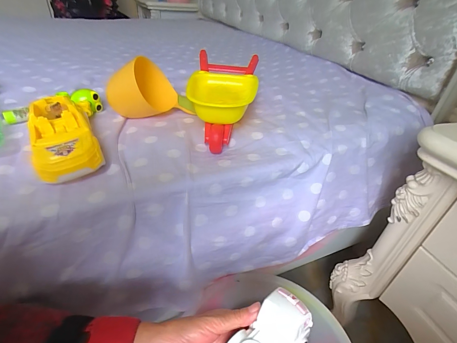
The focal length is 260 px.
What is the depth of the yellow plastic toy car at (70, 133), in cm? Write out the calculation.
Edges: (60, 94), (60, 183)
Physical size: about 14.3 cm
Apparent size = 183 - 94 = 89 px
Distance from the camera = focal length * physical size / apparent size = 260 * 14.3 / 89 = 41.8 cm
